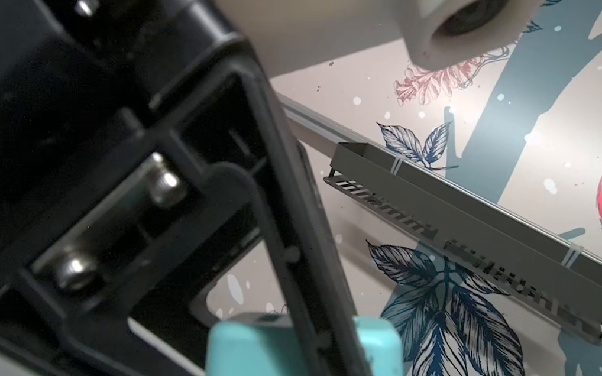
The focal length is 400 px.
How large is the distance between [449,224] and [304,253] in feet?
1.60

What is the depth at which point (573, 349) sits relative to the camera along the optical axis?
22.30 inches

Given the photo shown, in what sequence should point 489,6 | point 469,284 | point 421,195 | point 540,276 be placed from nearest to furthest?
point 489,6, point 540,276, point 421,195, point 469,284

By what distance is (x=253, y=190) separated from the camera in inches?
2.59

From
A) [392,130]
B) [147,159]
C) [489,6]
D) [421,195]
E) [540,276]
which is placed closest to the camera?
[147,159]

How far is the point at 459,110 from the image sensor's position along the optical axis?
2.305 feet

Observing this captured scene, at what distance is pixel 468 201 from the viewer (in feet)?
2.00

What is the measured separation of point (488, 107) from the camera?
26.86 inches

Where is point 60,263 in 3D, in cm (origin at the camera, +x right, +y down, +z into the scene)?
(-4.0, 1.2, 6.7)

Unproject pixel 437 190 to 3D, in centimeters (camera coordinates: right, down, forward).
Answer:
(21.8, 0.4, 63.4)

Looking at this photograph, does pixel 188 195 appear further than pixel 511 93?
No

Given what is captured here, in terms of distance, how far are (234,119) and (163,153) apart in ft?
0.04

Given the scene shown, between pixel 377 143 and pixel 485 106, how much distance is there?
0.630 ft

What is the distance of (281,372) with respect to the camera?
0.08 m

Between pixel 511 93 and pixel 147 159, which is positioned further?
pixel 511 93

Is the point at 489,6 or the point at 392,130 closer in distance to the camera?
the point at 489,6

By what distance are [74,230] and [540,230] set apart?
24.56 inches

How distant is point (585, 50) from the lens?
631 mm

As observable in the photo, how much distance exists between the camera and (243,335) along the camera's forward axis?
0.08 metres

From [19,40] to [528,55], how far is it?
76.6 centimetres

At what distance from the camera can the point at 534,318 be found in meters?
0.60

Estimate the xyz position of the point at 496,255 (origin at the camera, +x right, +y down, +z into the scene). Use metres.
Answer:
(0.239, 0.078, 0.483)
